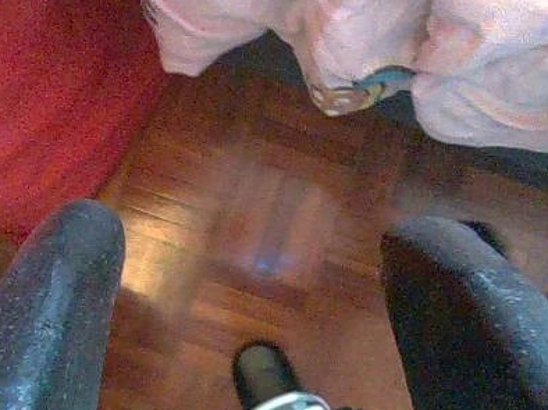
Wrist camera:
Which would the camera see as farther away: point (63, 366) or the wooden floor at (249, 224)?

wooden floor at (249, 224)

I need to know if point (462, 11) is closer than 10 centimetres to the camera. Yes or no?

No

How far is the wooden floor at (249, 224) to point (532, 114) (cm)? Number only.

36.7

